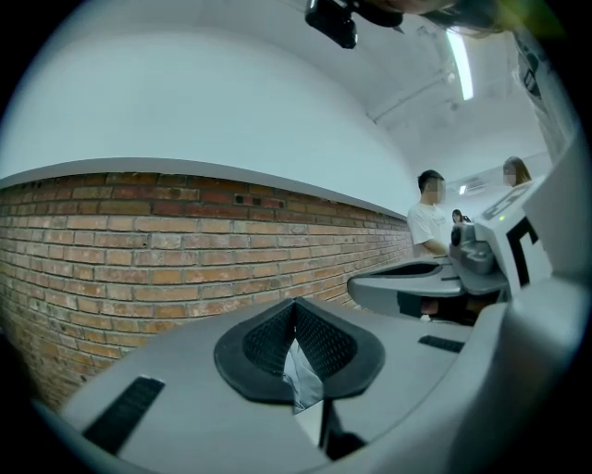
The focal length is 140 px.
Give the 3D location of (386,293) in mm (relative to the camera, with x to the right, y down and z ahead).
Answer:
(70, 46, 89)

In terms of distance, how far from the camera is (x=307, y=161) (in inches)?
22.51

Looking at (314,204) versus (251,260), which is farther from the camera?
(314,204)

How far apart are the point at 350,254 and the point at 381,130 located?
2043 mm

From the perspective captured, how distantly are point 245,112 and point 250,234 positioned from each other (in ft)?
1.641

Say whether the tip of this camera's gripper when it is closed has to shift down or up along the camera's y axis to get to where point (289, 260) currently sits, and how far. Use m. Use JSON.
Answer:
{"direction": "down", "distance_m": 0.066}

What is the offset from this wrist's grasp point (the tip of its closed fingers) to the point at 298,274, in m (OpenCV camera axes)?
(0.013, 0.133, 0.508)

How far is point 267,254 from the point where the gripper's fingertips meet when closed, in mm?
463

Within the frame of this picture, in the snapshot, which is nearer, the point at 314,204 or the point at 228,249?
the point at 228,249

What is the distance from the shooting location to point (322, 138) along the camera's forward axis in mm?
670

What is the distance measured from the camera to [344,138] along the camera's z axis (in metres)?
0.815

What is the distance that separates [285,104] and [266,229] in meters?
0.657

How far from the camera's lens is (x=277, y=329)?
0.271 feet

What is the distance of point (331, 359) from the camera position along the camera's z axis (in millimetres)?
64

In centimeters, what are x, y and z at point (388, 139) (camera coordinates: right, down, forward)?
(148.5, -147.2, 167.1)

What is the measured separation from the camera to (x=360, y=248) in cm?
90.8

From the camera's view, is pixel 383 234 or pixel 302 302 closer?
pixel 302 302

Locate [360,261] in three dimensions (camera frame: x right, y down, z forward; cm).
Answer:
(45.5, 19.1, 88.7)

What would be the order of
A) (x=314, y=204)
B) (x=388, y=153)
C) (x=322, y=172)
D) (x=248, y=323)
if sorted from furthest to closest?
(x=388, y=153)
(x=314, y=204)
(x=322, y=172)
(x=248, y=323)

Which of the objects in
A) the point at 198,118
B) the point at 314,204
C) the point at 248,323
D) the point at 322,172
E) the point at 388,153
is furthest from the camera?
the point at 388,153

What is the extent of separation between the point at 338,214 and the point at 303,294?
51.3 cm

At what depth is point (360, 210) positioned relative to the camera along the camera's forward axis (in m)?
0.986

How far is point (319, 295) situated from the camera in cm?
66.1

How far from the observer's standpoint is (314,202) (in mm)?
740

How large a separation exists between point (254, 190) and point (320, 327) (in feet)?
1.898

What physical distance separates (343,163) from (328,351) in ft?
2.840

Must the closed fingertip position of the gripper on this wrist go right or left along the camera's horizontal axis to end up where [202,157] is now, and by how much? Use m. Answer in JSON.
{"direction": "left", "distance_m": 0.281}
